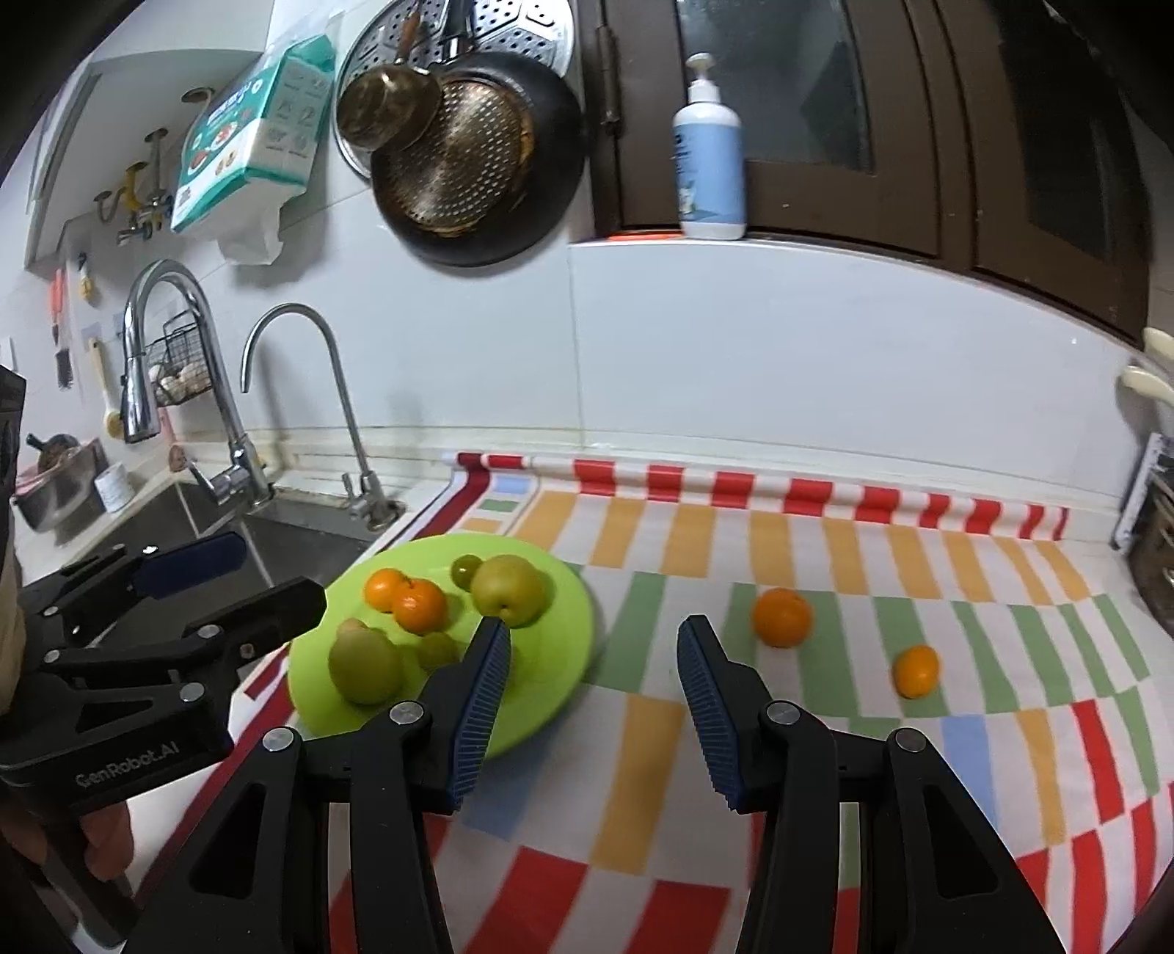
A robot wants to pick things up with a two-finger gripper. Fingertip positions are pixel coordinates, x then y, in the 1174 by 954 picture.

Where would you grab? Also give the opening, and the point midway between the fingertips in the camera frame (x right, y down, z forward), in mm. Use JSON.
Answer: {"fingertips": [[740, 620], [814, 645]], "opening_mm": 55, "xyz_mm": [123, 85, 277]}

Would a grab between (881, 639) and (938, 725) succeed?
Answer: Yes

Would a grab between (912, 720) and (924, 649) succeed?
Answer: Yes

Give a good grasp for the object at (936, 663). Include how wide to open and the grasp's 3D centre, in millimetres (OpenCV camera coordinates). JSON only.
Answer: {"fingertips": [[880, 659], [942, 700]], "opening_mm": 56, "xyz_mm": [206, 113, 224]}

